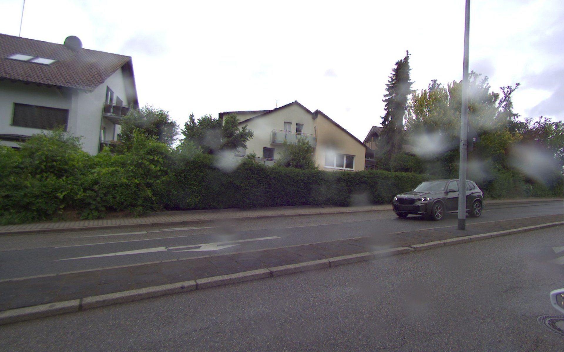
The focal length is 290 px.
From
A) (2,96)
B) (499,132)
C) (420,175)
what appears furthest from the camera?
(499,132)

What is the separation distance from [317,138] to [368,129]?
20346 mm

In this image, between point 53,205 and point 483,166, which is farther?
point 483,166

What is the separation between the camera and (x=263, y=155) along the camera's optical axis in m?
33.5

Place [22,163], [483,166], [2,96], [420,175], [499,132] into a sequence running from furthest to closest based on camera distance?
[483,166]
[499,132]
[420,175]
[2,96]
[22,163]

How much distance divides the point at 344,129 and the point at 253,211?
18004mm

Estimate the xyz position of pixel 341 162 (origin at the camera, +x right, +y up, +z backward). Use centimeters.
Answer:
(586, 149, -2940)

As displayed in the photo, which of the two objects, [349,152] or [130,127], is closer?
[130,127]

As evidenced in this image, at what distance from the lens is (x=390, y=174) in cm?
2086

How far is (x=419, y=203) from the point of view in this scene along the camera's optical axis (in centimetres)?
1279

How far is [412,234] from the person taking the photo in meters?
7.58

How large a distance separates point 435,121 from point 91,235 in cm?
2657

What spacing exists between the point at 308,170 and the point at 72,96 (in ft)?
50.1

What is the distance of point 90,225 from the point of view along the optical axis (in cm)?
992

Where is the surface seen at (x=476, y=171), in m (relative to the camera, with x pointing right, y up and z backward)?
(18.63, 0.60, -28.05)

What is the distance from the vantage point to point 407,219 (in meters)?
11.6

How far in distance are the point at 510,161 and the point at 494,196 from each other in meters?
7.37

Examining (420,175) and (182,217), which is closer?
(182,217)

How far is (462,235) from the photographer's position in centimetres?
761

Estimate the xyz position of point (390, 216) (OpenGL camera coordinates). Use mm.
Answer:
(4699, -1640, -12756)

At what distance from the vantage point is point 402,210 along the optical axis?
13.3 metres

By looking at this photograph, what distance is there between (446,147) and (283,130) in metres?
14.8

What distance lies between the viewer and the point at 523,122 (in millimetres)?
35908
